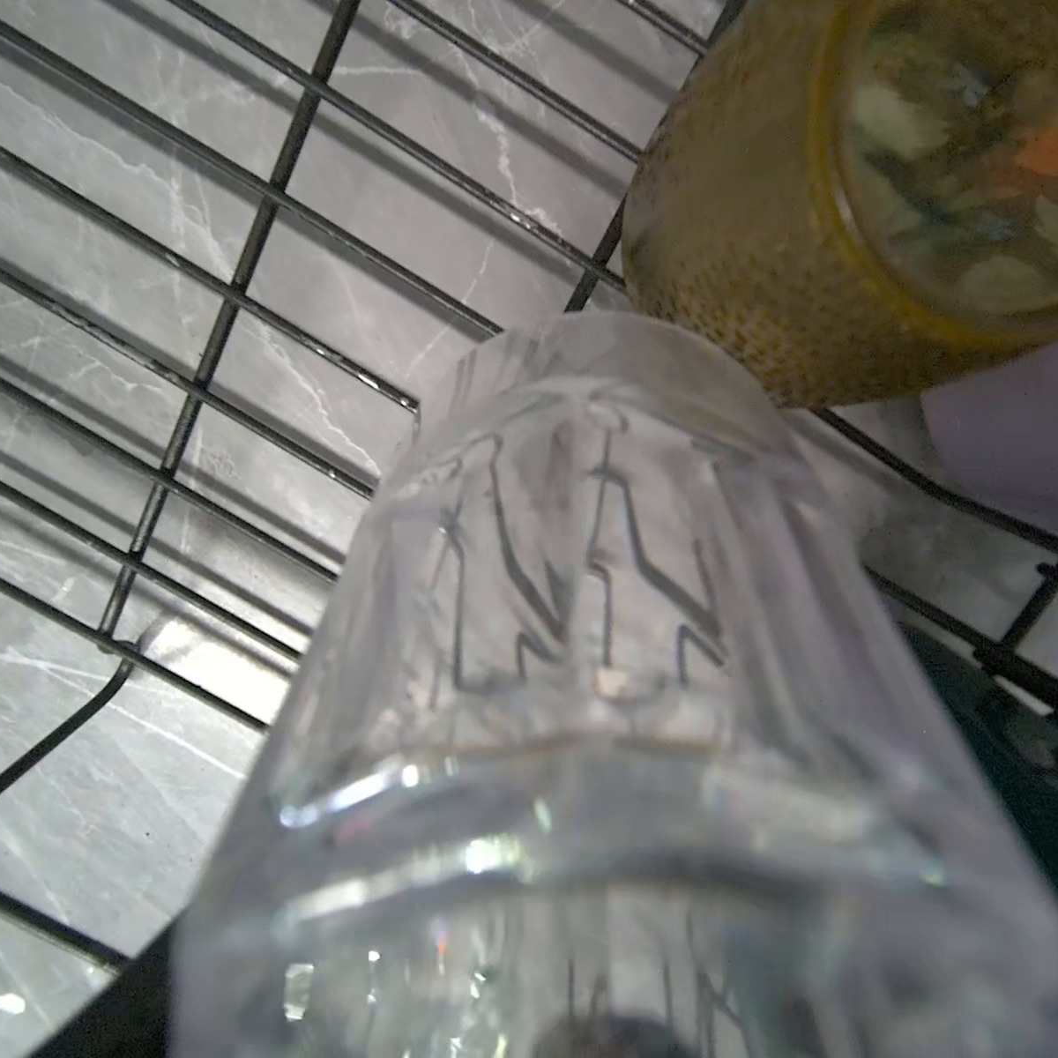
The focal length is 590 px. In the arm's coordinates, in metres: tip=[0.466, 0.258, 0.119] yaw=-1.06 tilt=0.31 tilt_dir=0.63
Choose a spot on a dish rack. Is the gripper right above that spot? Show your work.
Dish rack: pixel (592, 273)
Spot straight below the gripper: (540, 626)
Offset right in the image ≈ 0.015 m
Offset up in the image ≈ 0.100 m
Image right, in the arm's axes = (cos(yaw), sin(yaw)) = (cos(-1.06), sin(-1.06)) = (0.489, -0.872)
Image up, in the arm's axes = (-sin(yaw), cos(yaw)) = (0.872, 0.489)
Move = offset right × image right + offset up × image up = 0.015 × (0.489, -0.872) + 0.100 × (0.872, 0.489) = (0.095, 0.036) m
Goal = tip + move = (0.466, 0.258) + (0.095, 0.036) = (0.561, 0.294) m
Length of the move = √(0.095² + 0.036²) = 0.102 m
Lined up (within 0.02 m)? 0.102 ≥ 0.02, so no
